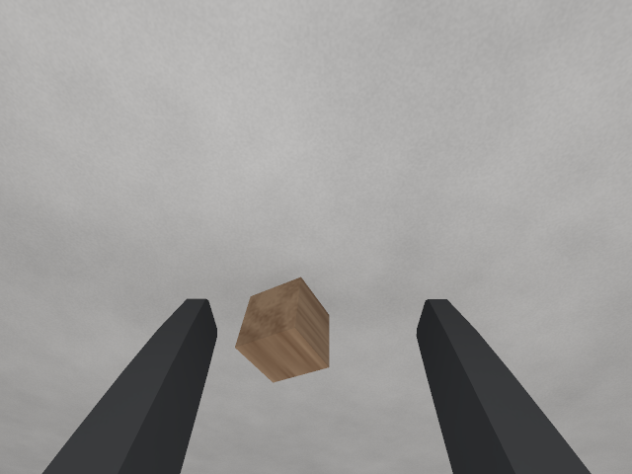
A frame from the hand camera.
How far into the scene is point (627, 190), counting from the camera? Around 0.08m.
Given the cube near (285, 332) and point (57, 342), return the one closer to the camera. The cube near (285, 332) is closer.
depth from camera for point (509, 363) It's 0.12m away.
